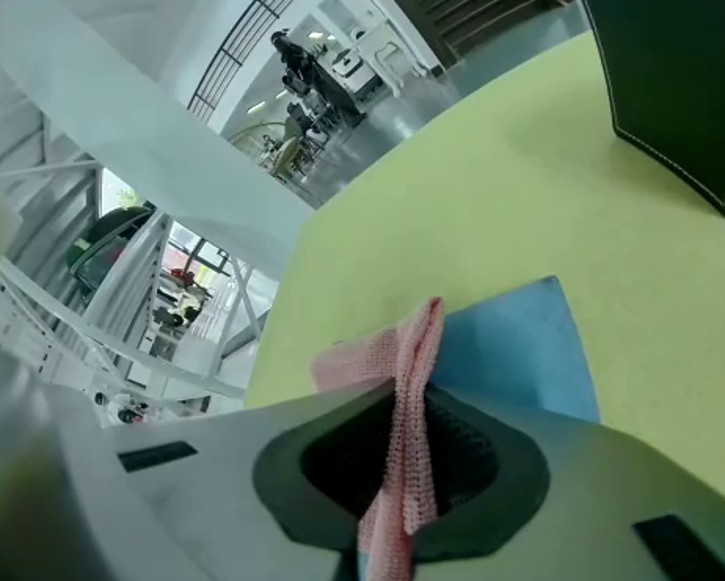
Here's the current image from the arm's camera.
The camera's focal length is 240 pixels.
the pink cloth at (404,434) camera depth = 90 mm.
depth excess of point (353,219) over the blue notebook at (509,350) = 192 mm.
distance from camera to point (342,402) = 83 mm.
